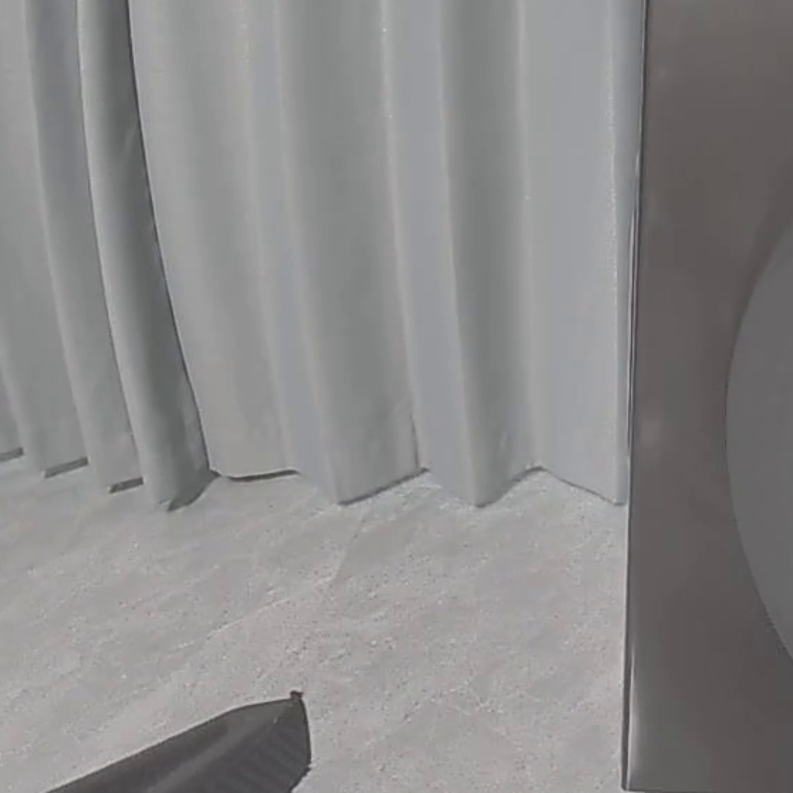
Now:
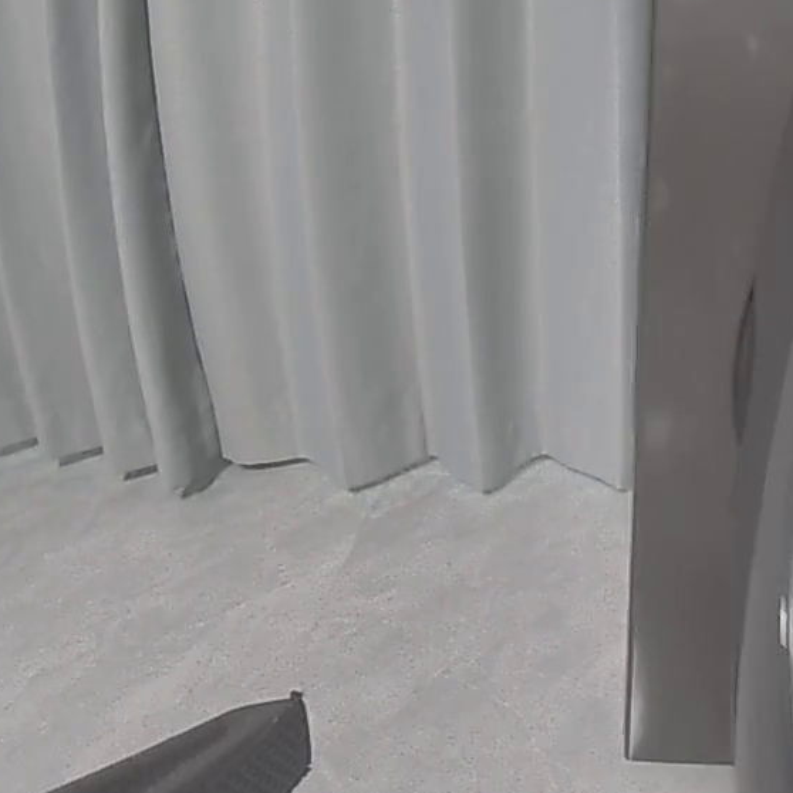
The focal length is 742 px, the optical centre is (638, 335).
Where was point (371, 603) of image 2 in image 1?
[361, 622]
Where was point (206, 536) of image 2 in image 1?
[192, 551]
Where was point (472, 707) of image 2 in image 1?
[464, 731]
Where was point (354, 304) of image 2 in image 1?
[342, 314]
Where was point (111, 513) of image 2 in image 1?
[96, 527]
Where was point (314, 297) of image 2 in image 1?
[301, 307]
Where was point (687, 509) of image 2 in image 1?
[685, 537]
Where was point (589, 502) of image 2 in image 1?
[584, 516]
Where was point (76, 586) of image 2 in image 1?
[60, 603]
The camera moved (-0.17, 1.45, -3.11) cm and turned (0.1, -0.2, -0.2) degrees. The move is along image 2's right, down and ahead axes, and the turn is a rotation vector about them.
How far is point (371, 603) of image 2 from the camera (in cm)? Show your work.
Same point in image 1: (361, 622)
Lens distortion: too large to triangulate
Depth ≈ 90.5 cm
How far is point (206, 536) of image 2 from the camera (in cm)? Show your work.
Same point in image 1: (192, 551)
Lens distortion: too large to triangulate
Depth ≈ 99.4 cm
